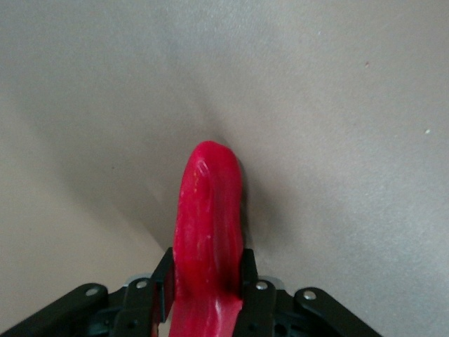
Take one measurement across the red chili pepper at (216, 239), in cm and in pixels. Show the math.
Actual size ≈ 3.5 cm
Endpoints: (174, 238), (242, 241)
Size in the image = √((242 − 174)² + (241 − 238)²) = 68 px
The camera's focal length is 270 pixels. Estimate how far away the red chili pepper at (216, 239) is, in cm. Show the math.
Depth = focal length × actual size / size in the image = 270 × 3.5 / 68 = 13.9 cm
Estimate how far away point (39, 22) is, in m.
0.155
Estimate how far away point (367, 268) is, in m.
0.149
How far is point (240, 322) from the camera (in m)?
0.087
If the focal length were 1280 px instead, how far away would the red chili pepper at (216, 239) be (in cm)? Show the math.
Depth = focal length × actual size / size in the image = 1280 × 3.5 / 68 = 65.9 cm
